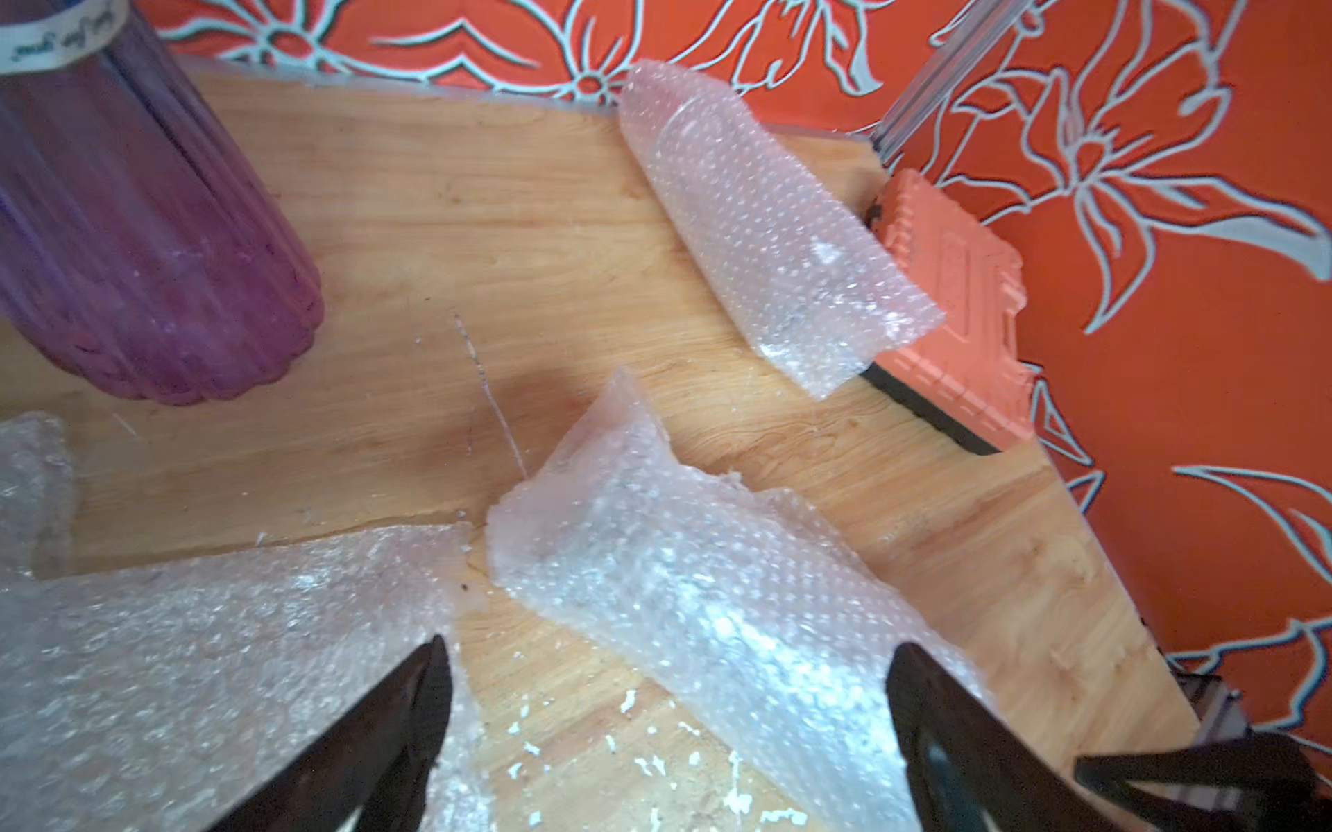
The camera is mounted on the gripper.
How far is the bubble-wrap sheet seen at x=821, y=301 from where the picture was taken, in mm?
Around 324 mm
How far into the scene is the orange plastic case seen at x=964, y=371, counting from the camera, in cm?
Around 42.3 cm
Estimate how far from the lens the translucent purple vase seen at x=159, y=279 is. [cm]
Around 17.1 cm
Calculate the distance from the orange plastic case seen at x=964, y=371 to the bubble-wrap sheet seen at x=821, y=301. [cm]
Around 19.3 cm
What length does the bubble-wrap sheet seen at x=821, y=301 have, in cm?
Around 29.2 cm
